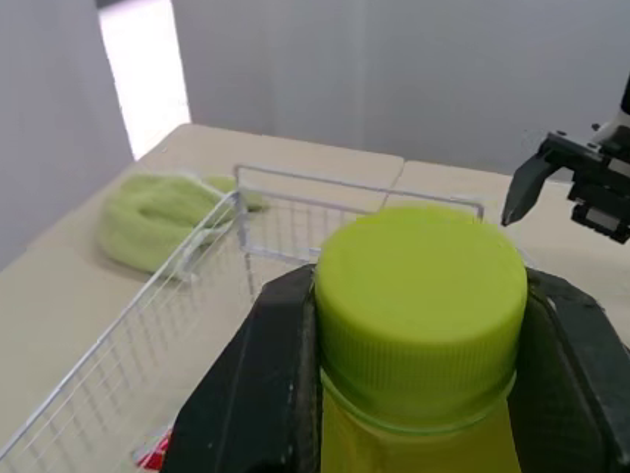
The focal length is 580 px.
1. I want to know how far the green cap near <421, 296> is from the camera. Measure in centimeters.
7.8 centimeters
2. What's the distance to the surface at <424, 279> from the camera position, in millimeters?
81 millimeters
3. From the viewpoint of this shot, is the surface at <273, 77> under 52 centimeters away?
no
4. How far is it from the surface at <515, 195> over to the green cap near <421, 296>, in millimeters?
280 millimeters
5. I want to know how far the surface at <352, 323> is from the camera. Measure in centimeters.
7.5 centimeters
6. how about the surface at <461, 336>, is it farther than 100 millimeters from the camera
no
